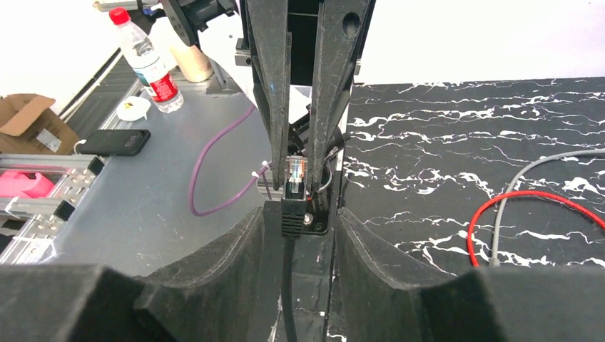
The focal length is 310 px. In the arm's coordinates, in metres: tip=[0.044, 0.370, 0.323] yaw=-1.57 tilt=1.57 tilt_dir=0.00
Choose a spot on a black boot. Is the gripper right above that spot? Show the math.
Black boot: at (292, 210)
Where the gripper would land: (289, 219)
Error right in the image ~ 0.002 m
Error up in the image ~ 0.004 m
Image right, in the arm's axes = (cos(yaw), sin(yaw)) = (cos(-1.57), sin(-1.57)) = (0.001, -1.000)
Image up, in the arm's axes = (-sin(yaw), cos(yaw)) = (1.000, 0.001)
Move = error right * image right + error up * image up = 0.002 * (0.001, -1.000) + 0.004 * (1.000, 0.001) = (0.004, -0.002) m
New position = tip + move = (0.044, 0.370) + (0.004, -0.002) = (0.048, 0.368) m
Distance to move = sqrt(0.004**2 + (-0.002)**2) = 0.004 m
Lined up (within 0.02 m)? 0.004 < 0.02, so yes
